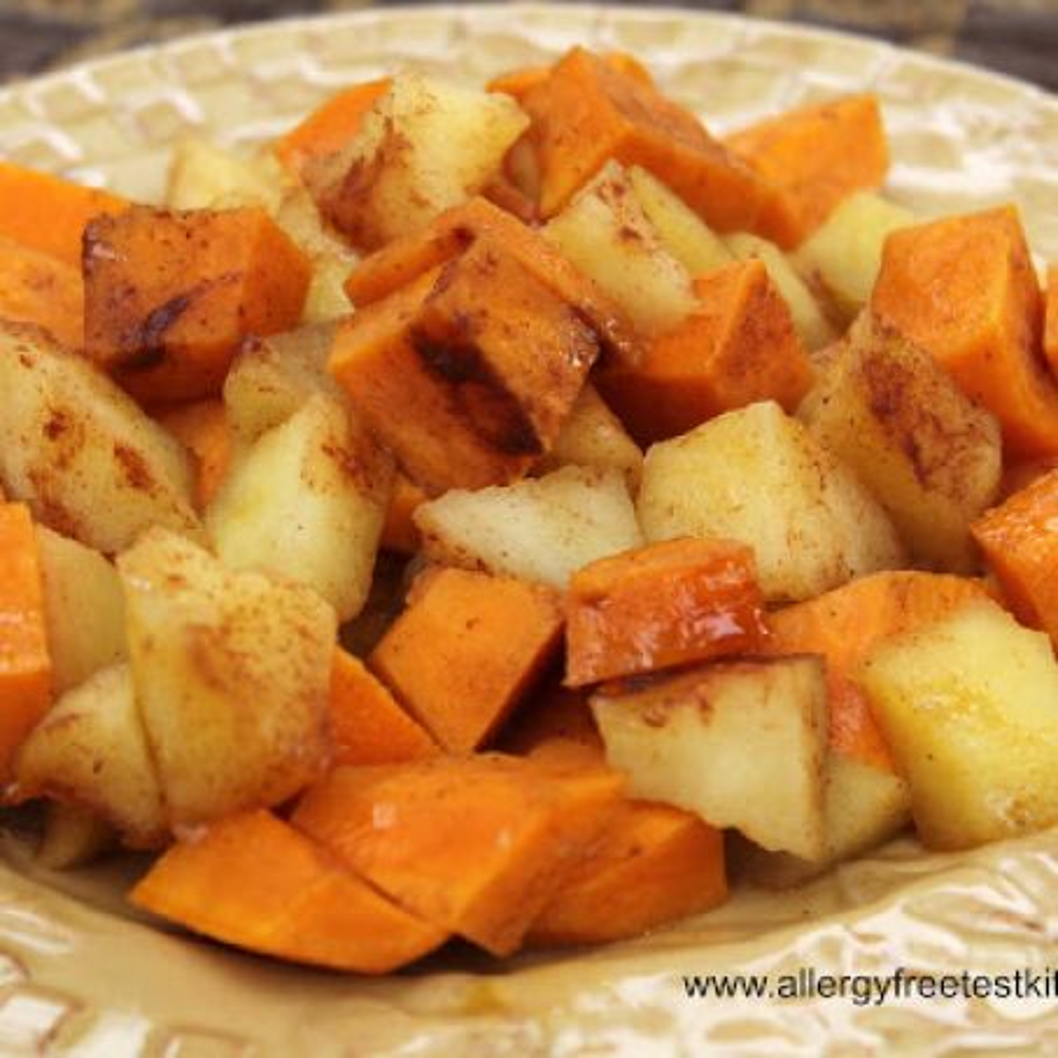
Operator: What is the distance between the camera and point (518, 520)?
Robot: approximately 10.9 inches
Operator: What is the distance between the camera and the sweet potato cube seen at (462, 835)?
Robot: approximately 9.7 inches
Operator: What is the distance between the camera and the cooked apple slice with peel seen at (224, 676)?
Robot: approximately 9.8 inches
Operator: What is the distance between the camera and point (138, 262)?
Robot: approximately 11.6 inches
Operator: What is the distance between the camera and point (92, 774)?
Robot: approximately 10.1 inches
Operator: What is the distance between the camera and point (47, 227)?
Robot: approximately 13.0 inches
